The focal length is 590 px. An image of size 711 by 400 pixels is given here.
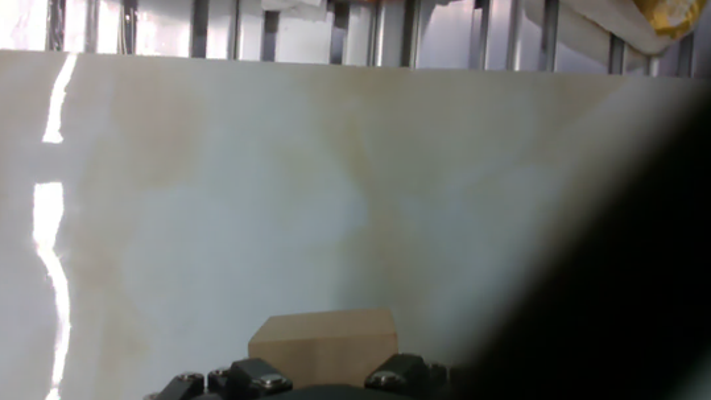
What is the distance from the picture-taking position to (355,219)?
0.34 m

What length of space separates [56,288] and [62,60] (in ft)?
0.42

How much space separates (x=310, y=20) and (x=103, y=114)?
0.13 metres

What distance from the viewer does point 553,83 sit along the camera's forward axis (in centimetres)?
34.6

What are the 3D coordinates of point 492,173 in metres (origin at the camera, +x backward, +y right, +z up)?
(-0.346, 0.079, 0.015)

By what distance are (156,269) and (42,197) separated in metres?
0.08

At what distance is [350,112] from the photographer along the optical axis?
0.34 metres

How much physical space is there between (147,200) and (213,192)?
38mm

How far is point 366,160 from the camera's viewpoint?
342 millimetres

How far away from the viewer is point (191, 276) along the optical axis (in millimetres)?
340

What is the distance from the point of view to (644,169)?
1.148 feet

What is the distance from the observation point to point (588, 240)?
35.0 centimetres

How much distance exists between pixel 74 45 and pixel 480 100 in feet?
0.76

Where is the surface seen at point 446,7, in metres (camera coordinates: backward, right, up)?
(-0.343, 0.052, 0.110)

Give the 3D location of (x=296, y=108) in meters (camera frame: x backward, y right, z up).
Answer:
(-0.339, -0.034, 0.052)

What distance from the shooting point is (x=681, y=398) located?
355 mm

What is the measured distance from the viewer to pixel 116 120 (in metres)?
0.34

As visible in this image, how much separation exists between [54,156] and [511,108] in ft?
0.86
